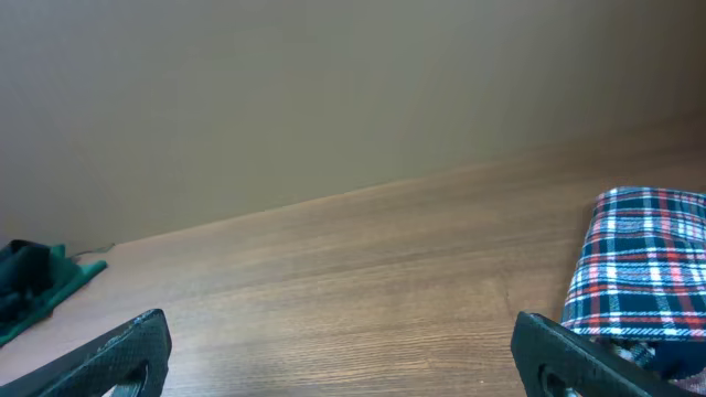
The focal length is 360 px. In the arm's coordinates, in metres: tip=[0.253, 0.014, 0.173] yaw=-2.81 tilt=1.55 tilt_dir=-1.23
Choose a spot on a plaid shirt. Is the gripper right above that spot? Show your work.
Plaid shirt: at (635, 299)
Where the gripper would land: below the picture
Offset right in the picture ~ 0.165 m
Offset up in the picture ~ 0.125 m
Picture right, in the arm's axes = (cos(yaw), sin(yaw)) = (cos(-2.81), sin(-2.81)) = (-0.946, -0.326)
Picture up, in the arm's axes = (-sin(yaw), cos(yaw)) = (0.326, -0.946)
Move = offset right * picture right + offset up * picture up = 0.165 * (-0.946, -0.326) + 0.125 * (0.326, -0.946) = (-0.115, -0.172) m
Goal = tip + move = (0.253, 0.014) + (-0.115, -0.172) = (0.138, -0.158) m
Distance to move = sqrt((-0.115)**2 + (-0.172)**2) = 0.207 m
Lined up (within 0.02 m)? 0.207 >= 0.02, so no
